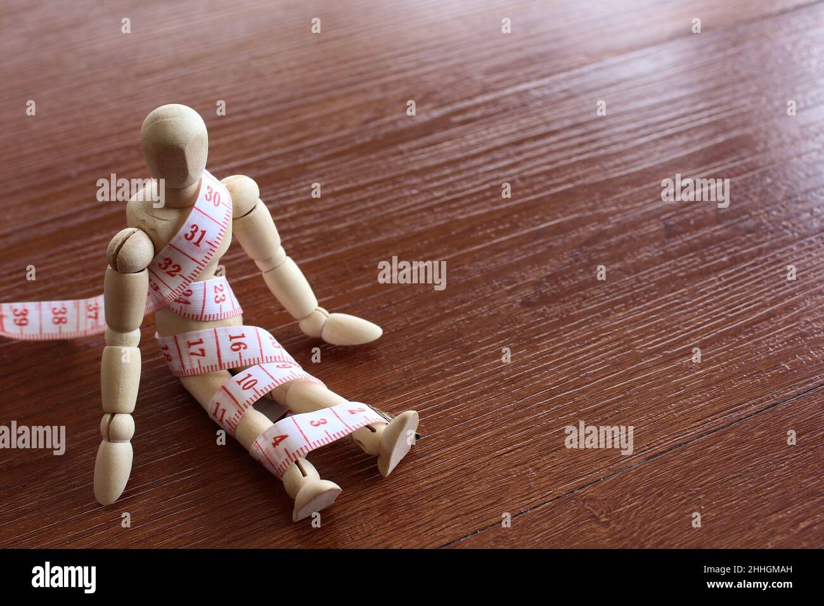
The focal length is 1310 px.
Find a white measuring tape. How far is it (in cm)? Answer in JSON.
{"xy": [310, 433], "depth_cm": 73.3}
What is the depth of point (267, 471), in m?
0.752
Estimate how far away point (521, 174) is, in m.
1.003
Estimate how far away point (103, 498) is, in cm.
73.7
